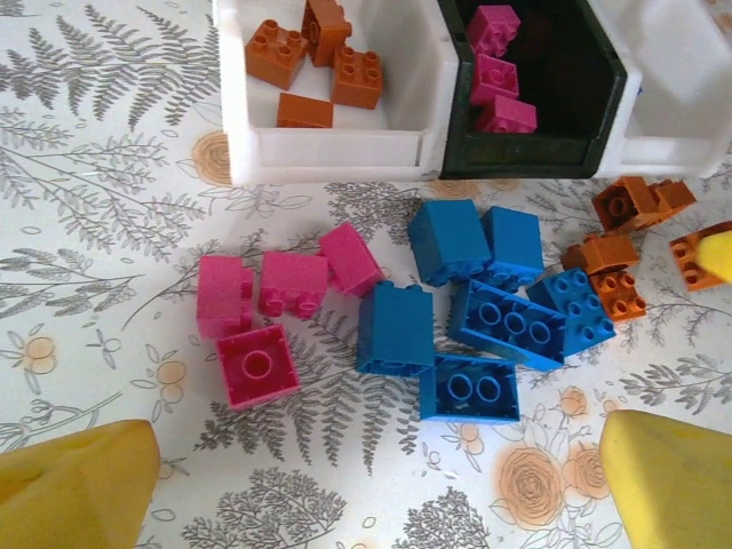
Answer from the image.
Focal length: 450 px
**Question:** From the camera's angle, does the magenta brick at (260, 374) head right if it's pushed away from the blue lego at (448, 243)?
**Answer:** No.

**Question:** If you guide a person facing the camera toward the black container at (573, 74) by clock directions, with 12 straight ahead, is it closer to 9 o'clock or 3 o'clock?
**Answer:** 9 o'clock.

